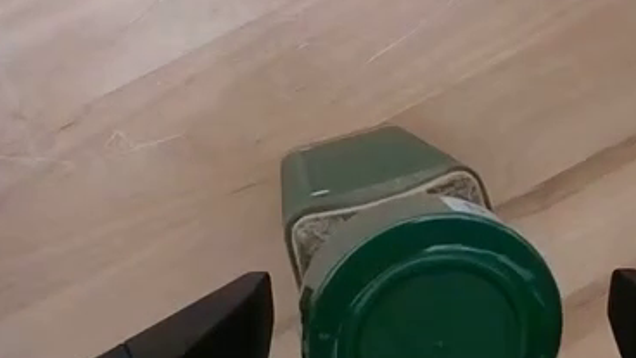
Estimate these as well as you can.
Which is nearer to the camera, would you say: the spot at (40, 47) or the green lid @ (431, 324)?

The green lid @ (431, 324)

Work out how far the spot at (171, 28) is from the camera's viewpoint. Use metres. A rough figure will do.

0.18 m

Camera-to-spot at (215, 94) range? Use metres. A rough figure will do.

0.18 m

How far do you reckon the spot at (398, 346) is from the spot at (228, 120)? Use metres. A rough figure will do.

0.11 m

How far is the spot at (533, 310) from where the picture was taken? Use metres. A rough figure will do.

0.09 m

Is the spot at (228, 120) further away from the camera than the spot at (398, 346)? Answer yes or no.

Yes

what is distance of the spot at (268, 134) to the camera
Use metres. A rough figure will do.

0.19 m

